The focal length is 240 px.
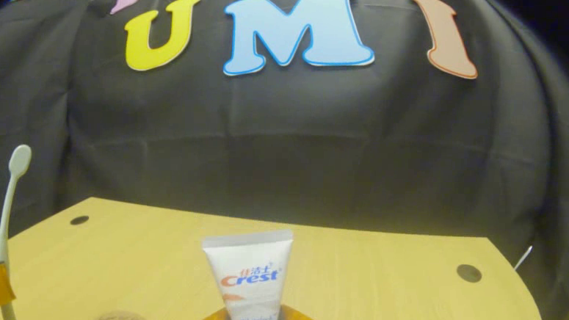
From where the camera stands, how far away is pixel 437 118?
17.41 inches

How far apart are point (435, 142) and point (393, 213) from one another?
21.0 cm

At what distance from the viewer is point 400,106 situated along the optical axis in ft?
1.508

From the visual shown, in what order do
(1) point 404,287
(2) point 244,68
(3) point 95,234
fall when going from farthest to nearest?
1. (2) point 244,68
2. (3) point 95,234
3. (1) point 404,287

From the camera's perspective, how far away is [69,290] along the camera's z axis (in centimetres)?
18.0

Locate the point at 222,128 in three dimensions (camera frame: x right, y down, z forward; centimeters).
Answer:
(-14.9, -9.3, 56.2)

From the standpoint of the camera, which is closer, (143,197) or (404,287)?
(404,287)

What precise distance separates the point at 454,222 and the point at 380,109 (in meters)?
0.348

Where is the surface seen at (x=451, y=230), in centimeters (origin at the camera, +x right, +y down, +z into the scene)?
(41.9, 16.2, 45.0)

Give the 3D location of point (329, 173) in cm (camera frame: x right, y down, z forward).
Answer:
(9.8, 3.1, 50.9)

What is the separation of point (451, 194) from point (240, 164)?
51.5 cm

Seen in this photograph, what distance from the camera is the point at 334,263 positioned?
319 mm

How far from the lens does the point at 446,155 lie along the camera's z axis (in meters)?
0.445

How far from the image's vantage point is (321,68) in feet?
1.620

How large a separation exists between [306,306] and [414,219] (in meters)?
0.372

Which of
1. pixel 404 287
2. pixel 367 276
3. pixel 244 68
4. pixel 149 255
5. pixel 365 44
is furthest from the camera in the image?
pixel 244 68

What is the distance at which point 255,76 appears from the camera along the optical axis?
0.534 meters

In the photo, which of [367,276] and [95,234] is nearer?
[367,276]

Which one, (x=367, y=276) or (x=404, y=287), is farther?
(x=367, y=276)

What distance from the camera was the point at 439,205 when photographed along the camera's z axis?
0.455 meters

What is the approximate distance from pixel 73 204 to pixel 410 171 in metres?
1.139

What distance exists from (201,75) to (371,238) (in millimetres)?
591

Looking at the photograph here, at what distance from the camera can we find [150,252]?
325mm
